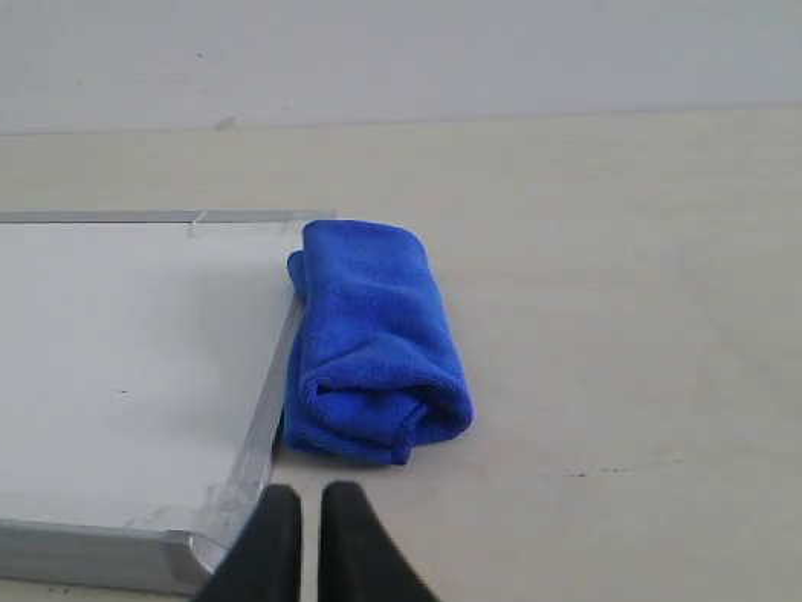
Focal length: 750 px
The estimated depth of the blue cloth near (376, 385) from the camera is 13.6 inches.
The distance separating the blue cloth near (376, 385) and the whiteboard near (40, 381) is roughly 7.8 inches.
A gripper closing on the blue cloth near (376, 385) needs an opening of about 3.1 inches.
